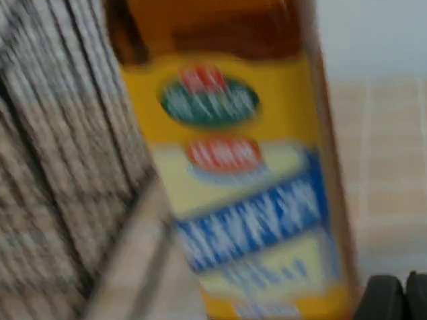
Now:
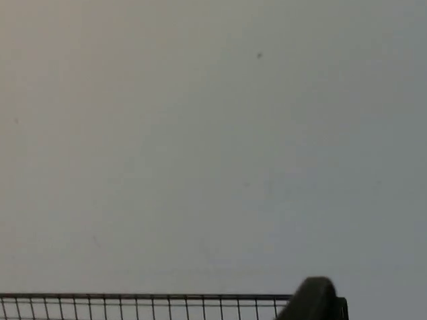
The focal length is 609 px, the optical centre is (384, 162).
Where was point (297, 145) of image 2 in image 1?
out of view
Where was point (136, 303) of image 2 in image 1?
out of view
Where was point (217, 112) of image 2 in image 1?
out of view
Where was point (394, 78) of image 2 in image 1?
out of view
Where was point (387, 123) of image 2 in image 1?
out of view
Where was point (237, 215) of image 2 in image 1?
out of view
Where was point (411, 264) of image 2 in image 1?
out of view
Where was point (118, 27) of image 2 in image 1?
out of view
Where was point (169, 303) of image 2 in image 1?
out of view
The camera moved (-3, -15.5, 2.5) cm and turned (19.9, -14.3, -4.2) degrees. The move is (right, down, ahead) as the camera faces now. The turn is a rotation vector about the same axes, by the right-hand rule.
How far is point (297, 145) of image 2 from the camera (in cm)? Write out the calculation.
Same point in image 1: out of view, so can't triangulate
Depth ≈ 55.5 cm
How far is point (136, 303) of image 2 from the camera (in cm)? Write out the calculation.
Same point in image 1: out of view, so can't triangulate
Depth ≈ 62.6 cm
